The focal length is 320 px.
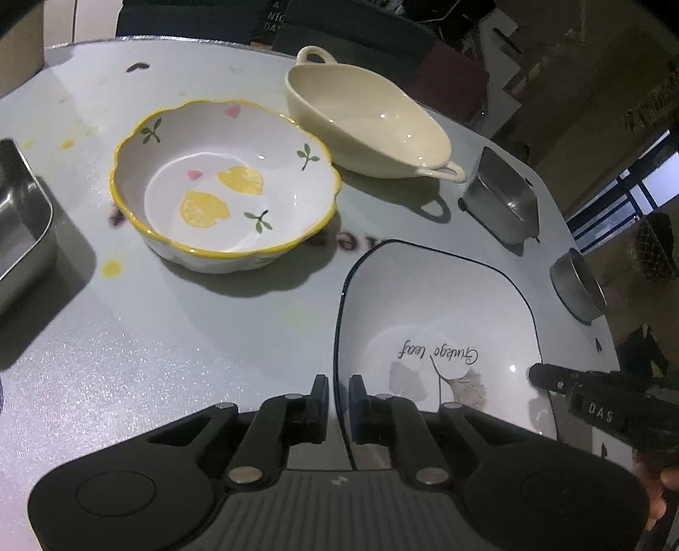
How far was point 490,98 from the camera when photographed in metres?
1.63

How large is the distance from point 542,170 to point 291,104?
2.85 metres

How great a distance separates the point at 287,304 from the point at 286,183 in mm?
95

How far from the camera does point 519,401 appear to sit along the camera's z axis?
21.3cm

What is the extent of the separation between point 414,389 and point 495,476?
0.15 m

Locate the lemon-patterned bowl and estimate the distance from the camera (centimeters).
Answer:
(225, 187), 20.3 centimeters

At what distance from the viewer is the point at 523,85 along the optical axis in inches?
58.69

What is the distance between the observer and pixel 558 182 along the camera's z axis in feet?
6.61

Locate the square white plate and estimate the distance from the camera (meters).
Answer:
(437,322), 0.230 meters

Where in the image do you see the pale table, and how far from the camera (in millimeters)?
(170, 348), 156 millimeters

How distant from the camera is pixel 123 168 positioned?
0.481 ft

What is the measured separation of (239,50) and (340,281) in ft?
1.27

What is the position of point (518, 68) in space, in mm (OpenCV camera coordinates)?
(1176, -1581, 1364)

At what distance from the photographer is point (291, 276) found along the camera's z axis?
20.7 cm

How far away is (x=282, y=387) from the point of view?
0.17m

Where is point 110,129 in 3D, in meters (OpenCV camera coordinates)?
(-0.200, -0.159, 0.191)

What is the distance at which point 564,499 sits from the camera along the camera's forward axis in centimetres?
4.3

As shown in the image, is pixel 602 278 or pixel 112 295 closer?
pixel 112 295

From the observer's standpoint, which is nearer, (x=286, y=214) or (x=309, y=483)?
(x=309, y=483)

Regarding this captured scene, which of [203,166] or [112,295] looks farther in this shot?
[203,166]
